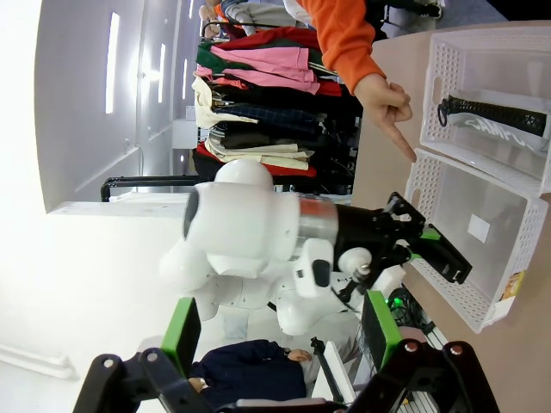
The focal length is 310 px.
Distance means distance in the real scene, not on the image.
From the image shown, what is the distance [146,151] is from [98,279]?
9.082 feet

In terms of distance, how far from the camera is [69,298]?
193.4cm

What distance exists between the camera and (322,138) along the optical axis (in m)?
2.055

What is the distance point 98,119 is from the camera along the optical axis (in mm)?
2594

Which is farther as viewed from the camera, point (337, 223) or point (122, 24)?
point (122, 24)

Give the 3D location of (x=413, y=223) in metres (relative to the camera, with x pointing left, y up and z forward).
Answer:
(-0.186, -0.017, 0.400)

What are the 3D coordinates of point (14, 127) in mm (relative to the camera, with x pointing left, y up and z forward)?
(1771, 562, 1518)

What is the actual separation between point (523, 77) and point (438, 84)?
17.3 cm

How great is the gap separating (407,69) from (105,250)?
1966mm

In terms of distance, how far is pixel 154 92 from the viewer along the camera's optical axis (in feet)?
14.309

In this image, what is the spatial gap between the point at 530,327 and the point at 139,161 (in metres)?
4.370

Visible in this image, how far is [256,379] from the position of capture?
5.585ft

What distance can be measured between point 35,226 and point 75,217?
0.388 meters

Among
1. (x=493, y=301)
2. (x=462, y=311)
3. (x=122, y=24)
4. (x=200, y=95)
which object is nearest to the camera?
(x=493, y=301)

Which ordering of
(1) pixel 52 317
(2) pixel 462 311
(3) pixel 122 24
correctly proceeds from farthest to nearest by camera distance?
(3) pixel 122 24, (1) pixel 52 317, (2) pixel 462 311

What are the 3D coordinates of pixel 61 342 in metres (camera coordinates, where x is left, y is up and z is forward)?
(1.847, -1.130, 2.064)

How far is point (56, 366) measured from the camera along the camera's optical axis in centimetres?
210.8

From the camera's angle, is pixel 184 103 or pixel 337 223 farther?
pixel 184 103

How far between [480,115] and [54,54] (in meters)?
2.491

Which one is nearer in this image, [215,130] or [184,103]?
[215,130]

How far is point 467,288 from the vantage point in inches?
18.11

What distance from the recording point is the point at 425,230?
42.6 centimetres

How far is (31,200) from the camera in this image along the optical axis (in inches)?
66.65
